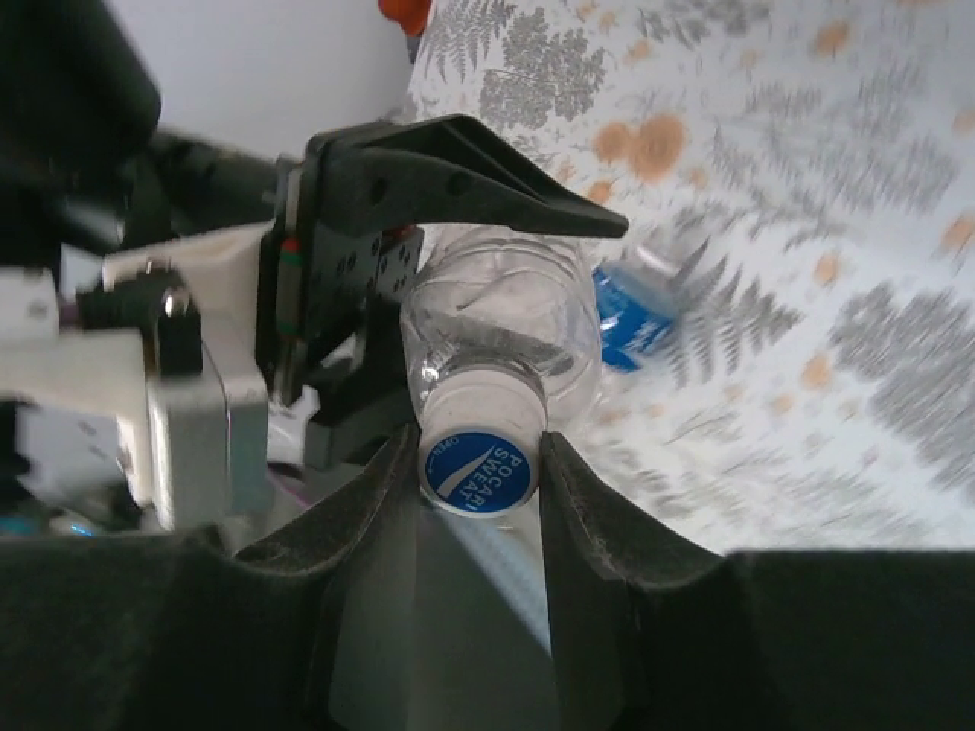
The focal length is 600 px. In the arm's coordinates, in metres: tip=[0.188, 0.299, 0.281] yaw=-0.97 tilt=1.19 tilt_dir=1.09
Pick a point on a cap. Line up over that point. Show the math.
Cap: pixel (476, 468)
Spot straight below the gripper: (865, 427)
Gap right in the picture ≈ 0.027 m (measured in the arm's xy plane; from this camera angle, the point appears left of the landing spot)
Gap up in the picture ≈ -0.004 m
Picture right, in the arm's axes = (cos(yaw), sin(yaw)) = (cos(-0.97), sin(-0.97)) = (0.565, -0.825)
Picture up, in the arm's axes = (-sin(yaw), cos(yaw)) = (0.825, 0.565)
Move = gap right × picture right + gap up × picture up = 0.027 × (0.565, -0.825) + (-0.004) × (0.825, 0.565) = (0.012, -0.025) m
Goal = tip + move = (0.188, 0.299) + (0.012, -0.025) = (0.200, 0.274) m
Distance to move = √(0.012² + (-0.025)²) = 0.028 m
Already lined up (within 0.02 m)? 0.028 ≥ 0.02, so no
